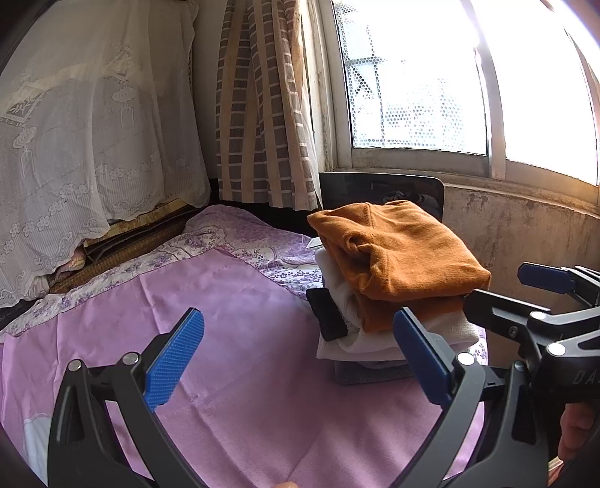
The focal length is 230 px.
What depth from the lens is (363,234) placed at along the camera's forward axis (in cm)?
21.6

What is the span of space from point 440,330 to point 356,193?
0.501 meters

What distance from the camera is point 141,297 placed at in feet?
1.270

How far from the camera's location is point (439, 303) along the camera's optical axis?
0.178m

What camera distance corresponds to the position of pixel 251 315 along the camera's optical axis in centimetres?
35.6

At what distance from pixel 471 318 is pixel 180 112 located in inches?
38.86

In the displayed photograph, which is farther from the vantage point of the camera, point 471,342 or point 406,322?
point 471,342

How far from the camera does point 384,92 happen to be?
61.9 centimetres

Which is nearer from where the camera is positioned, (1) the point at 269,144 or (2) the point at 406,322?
(2) the point at 406,322

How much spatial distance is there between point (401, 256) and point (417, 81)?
2.322 feet

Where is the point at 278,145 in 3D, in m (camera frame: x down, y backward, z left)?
(-0.258, -0.553, 0.052)

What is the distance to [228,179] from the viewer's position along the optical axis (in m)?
0.704

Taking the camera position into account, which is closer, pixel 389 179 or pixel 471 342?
pixel 471 342

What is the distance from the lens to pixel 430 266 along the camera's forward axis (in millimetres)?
181

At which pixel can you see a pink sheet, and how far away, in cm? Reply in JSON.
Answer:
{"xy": [210, 338], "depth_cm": 30.7}

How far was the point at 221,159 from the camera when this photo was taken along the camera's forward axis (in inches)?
27.01

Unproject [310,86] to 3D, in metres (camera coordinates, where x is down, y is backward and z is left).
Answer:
(-0.502, -0.601, -0.038)

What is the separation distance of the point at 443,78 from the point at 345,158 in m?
0.465
